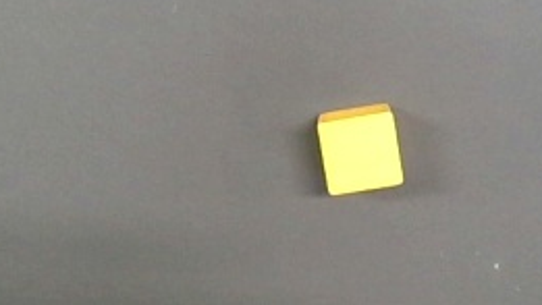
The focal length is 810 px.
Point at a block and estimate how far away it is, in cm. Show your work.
Position in the image: (360, 152)
Opposite edges: (353, 109), (368, 189)
Span in the image = √((368 − 353)² + (189 − 109)²) = 81 px
Actual span ≈ 5.4 cm
Distance = focal length × actual span / span in the image = 810 × 5.4 / 81 = 54.0 cm
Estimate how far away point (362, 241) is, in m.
0.59
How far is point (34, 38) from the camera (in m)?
0.58
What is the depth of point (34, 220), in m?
0.60
